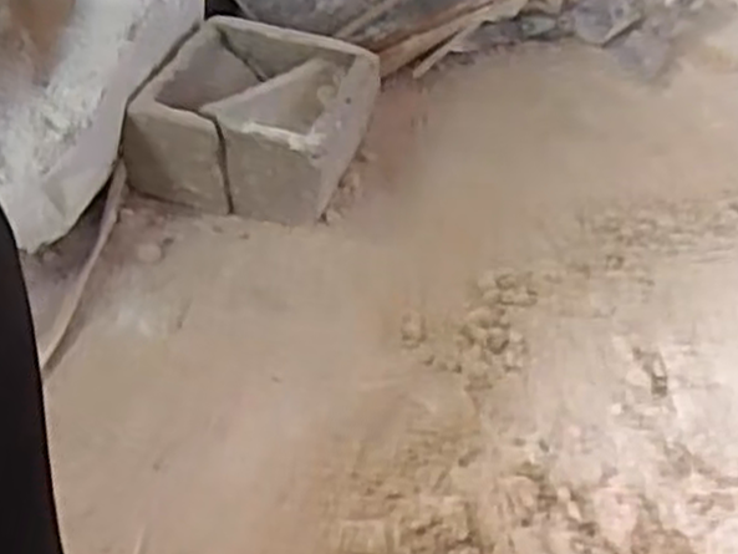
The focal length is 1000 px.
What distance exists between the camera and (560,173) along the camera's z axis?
1053mm

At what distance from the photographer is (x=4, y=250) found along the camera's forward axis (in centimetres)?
32.9

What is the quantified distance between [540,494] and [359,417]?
6.07 inches

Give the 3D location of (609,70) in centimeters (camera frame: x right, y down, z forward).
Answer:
(28.4, -24.6, 119.4)

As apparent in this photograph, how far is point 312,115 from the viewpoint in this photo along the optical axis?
36.15 inches

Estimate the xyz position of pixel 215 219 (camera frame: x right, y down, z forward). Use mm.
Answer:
(-145, -54, 934)

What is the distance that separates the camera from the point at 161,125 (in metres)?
0.883

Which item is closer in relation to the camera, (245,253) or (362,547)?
(362,547)

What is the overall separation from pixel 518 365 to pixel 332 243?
213 mm

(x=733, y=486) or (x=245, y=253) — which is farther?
(x=245, y=253)

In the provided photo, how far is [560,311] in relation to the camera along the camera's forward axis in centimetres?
88.0

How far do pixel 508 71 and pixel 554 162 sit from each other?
0.180 m

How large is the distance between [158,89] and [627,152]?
0.506m

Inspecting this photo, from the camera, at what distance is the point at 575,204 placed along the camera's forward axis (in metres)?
1.024

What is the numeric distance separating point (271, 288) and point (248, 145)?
12.9 cm

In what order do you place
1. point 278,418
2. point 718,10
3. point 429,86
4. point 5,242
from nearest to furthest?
point 5,242 → point 278,418 → point 429,86 → point 718,10

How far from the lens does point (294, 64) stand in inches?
38.96

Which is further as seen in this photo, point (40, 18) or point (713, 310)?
point (40, 18)

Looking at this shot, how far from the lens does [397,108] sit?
41.45 inches

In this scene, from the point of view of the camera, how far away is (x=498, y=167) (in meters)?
1.046

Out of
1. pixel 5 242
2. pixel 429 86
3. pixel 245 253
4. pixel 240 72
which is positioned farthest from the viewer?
pixel 429 86

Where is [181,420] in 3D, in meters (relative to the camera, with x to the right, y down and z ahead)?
(-0.149, 0.113, 0.785)

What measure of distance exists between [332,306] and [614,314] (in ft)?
0.795
